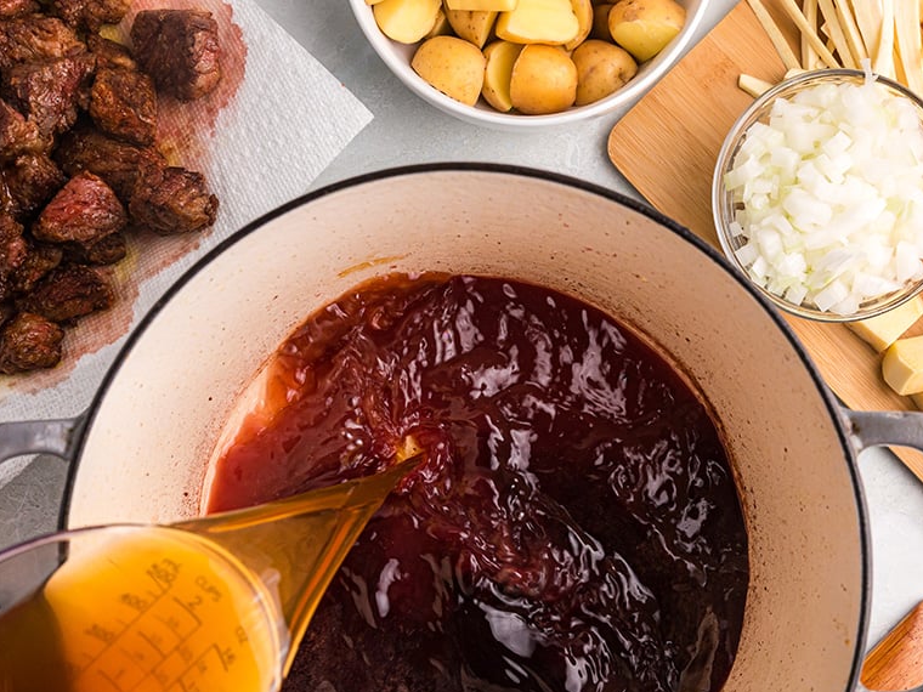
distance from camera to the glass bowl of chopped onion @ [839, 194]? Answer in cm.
Its depth is about 57 centimeters.
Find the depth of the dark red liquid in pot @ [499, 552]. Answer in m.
Roughly 0.52 meters.
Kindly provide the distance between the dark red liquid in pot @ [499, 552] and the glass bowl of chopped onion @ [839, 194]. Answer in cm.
Estimated: 19 centimeters.
